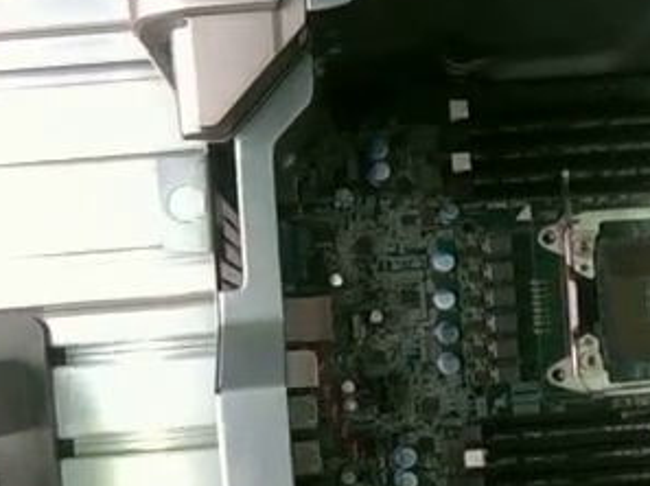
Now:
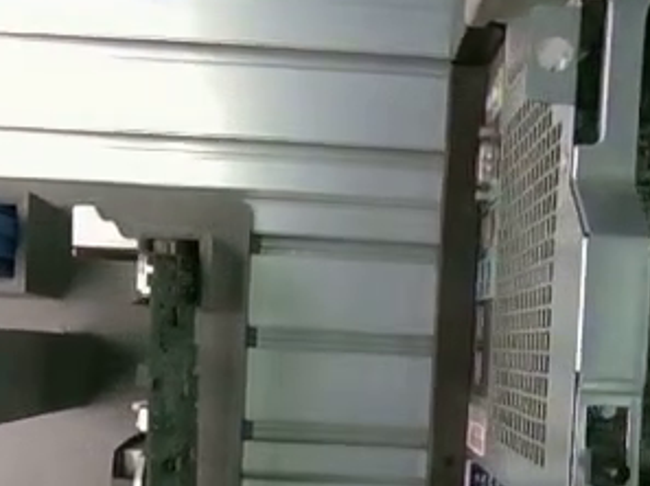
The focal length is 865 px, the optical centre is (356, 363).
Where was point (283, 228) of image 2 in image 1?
[82, 339]
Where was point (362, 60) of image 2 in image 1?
[133, 163]
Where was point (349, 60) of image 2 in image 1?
[120, 165]
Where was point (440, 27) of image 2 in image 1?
hidden
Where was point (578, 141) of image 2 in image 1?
[223, 285]
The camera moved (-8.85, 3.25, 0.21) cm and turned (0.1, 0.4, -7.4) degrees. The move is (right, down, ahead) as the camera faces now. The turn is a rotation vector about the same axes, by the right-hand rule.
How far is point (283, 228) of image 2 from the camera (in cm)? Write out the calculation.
In image 1: (82, 339)
Lens distortion: small
With the camera's turn undone = (82, 339) rotated by (-0.1, -0.4, 7.4) degrees = (81, 305)
Shift in x = 81 - 283 = -202 px
Pixels from centre = 81 - 356 = -275 px
Depth = (focal length * move right - pixels from centre * move ahead) / shift = (865 * (-8.85) - (-275) * 0.21) / (-202) = (-7655.25 - (-57.75)) / (-202) = -7597.5 / (-202) = 37.6 cm
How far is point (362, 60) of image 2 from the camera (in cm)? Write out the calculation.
In image 1: (133, 163)
Lens distortion: small
With the camera's turn undone = (133, 163) rotated by (-0.1, -0.4, 7.4) degrees = (154, 137)
Shift in x = 154 - 362 = -208 px
Pixels from centre = 154 - 356 = -202 px
Depth = (focal length * move right - pixels from centre * move ahead) / shift = (865 * (-8.85) - (-202) * 0.21) / (-208) = (-7655.25 - (-42.42)) / (-208) = -7612.83 / (-208) = 36.6 cm
